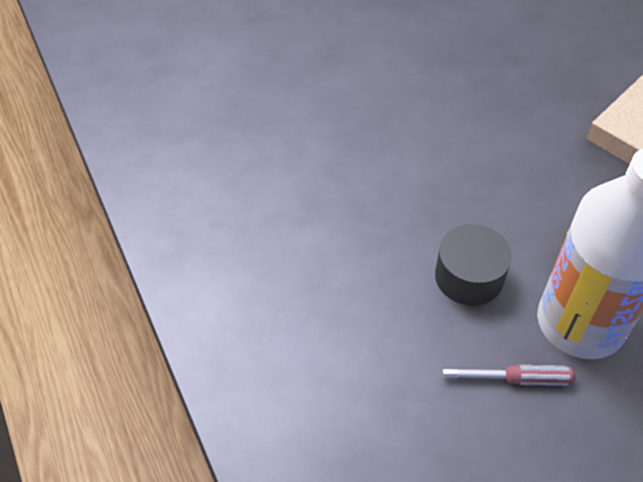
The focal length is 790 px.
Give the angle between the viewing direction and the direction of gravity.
Approx. 36 degrees.
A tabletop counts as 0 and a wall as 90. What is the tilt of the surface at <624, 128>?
Approx. 0 degrees.
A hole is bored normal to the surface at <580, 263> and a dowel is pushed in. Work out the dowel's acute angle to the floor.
Approx. 0 degrees.
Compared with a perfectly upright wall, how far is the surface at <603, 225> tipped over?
Approx. 30 degrees.
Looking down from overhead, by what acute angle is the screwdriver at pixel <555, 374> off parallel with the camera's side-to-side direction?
Approx. 2 degrees.
